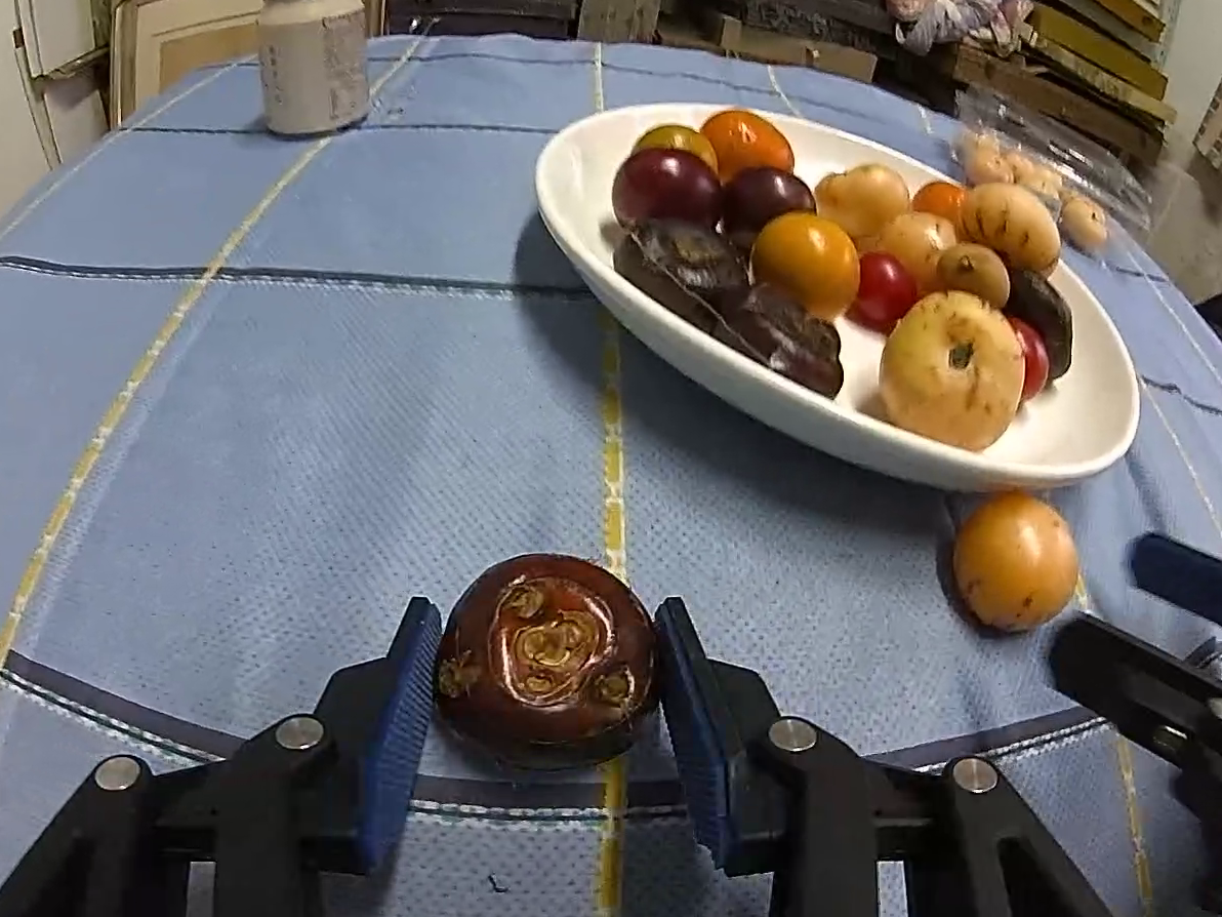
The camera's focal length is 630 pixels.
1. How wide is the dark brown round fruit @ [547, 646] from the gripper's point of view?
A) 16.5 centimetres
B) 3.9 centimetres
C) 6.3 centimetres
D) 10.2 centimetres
B) 3.9 centimetres
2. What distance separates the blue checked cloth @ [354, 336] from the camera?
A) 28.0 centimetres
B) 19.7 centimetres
B) 19.7 centimetres
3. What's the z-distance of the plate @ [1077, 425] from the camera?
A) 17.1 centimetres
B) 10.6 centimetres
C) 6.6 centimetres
A) 17.1 centimetres
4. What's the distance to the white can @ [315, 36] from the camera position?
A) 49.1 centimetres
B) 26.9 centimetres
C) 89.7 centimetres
B) 26.9 centimetres
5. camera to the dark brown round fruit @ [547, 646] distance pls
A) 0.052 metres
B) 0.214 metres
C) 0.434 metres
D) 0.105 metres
D) 0.105 metres
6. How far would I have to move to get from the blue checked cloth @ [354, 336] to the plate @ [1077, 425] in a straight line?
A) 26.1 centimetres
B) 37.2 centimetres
A) 26.1 centimetres
